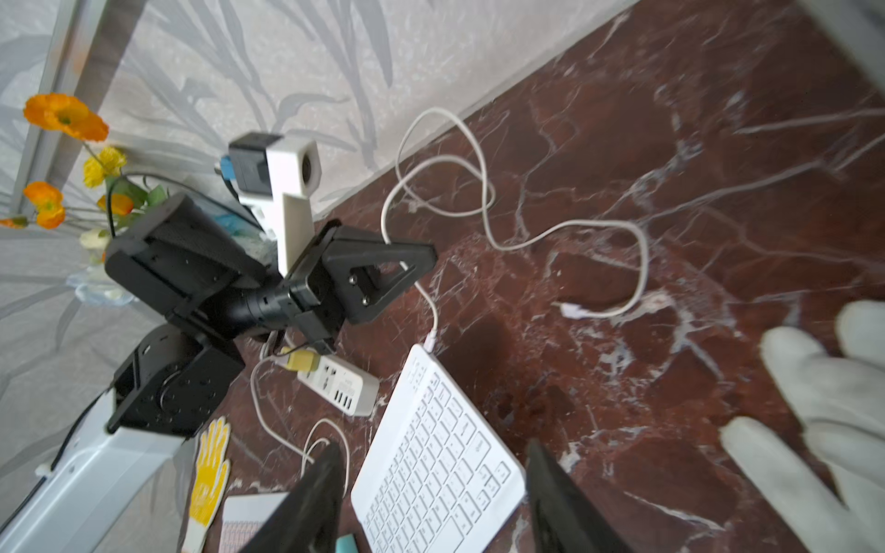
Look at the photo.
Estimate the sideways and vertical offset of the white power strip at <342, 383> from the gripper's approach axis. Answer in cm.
Left: 12.9 centimeters; down: 23.0 centimeters.
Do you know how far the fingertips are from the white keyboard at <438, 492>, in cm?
22.9 centimeters.
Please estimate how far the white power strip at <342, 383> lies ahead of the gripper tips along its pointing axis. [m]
0.267 meters.
